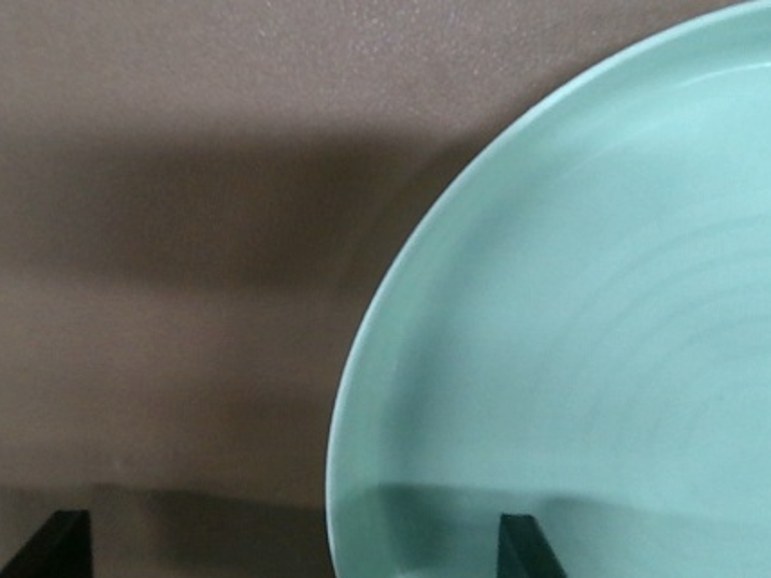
Input: Work out where to send the fingers, relative to themselves, to reach the green plate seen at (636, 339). (Unit: centimeters) Return JSON. Positive means right and up and forward.
Output: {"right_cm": 7.0, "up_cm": 5.0, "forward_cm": -2.0}
